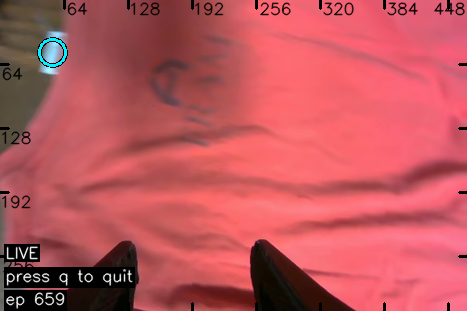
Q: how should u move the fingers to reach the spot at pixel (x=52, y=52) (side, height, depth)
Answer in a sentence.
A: For the tool tip to get to the spot at pixel (x=52, y=52), move it 4.2in left, 2.0in up and 6.1in forward.
